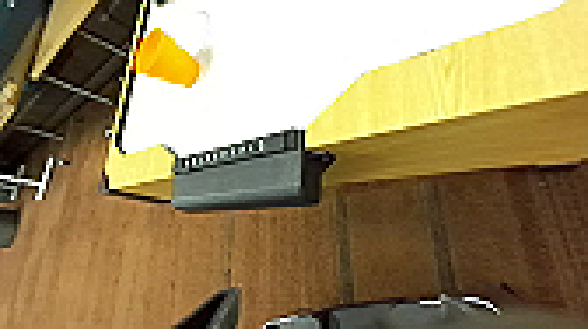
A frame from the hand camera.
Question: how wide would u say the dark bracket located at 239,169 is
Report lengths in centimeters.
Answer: 7.1 cm

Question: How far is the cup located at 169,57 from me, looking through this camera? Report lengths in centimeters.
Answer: 46.1 cm

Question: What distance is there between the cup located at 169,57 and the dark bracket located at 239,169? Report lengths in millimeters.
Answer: 232 mm

